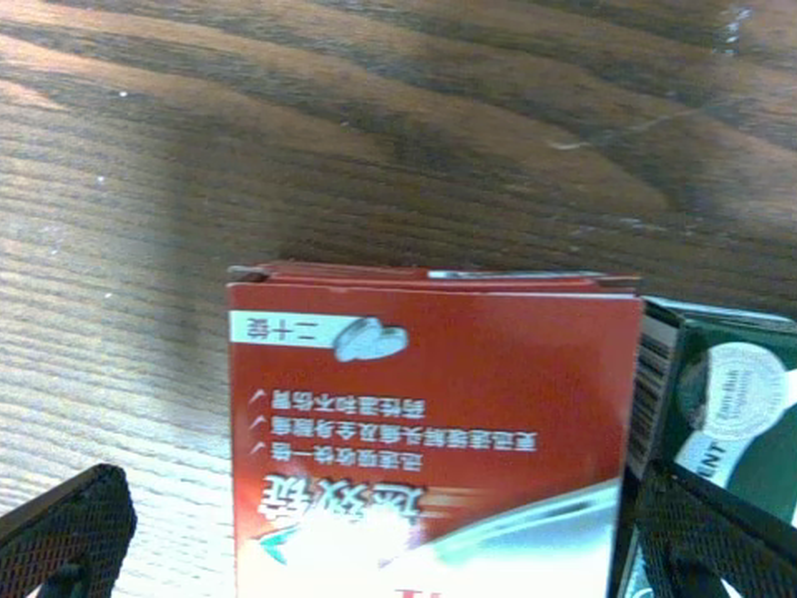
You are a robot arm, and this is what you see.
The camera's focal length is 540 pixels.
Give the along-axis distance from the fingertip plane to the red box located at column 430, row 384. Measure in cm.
0.6 cm.
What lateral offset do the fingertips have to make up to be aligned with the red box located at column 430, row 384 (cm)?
Right 1.1 cm.
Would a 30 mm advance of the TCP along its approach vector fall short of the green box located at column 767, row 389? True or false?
False.
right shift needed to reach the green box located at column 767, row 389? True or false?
True.
